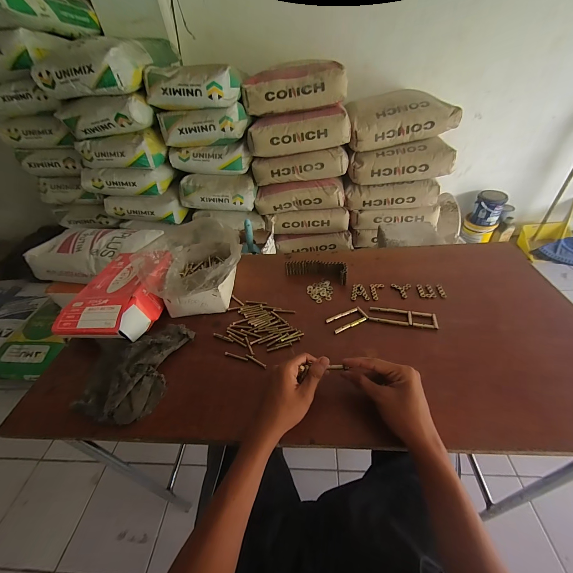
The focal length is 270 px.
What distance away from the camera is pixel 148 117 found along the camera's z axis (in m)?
1.073

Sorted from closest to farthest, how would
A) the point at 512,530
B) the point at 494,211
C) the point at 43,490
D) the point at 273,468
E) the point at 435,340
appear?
the point at 435,340 → the point at 273,468 → the point at 512,530 → the point at 43,490 → the point at 494,211

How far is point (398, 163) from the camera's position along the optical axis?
1099mm

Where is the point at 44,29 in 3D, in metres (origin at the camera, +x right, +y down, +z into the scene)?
(-0.913, -0.971, 1.009)

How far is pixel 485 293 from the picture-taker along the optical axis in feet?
1.837

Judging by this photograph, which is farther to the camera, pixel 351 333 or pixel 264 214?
pixel 264 214

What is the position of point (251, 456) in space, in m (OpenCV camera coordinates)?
(-0.045, 0.218, 0.342)

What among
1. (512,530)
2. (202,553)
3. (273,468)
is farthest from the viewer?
(512,530)

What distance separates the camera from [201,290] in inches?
21.63

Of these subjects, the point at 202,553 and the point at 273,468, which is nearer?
the point at 202,553

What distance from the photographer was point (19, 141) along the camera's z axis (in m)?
1.173

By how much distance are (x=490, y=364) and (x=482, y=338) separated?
5.1 cm

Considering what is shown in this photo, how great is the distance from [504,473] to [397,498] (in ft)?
2.555

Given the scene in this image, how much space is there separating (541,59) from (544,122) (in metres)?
0.301

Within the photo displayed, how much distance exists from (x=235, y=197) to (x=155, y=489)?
3.558 feet

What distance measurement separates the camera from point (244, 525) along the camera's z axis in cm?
33.1

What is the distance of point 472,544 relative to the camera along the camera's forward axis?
28.5cm

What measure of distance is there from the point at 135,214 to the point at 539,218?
2351mm

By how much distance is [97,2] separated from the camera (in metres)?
1.249

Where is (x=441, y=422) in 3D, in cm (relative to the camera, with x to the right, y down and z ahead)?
(22.7, 20.0, 39.3)

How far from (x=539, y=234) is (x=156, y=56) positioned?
2.371 meters

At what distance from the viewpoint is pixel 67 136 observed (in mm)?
1214

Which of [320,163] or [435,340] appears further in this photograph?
[320,163]
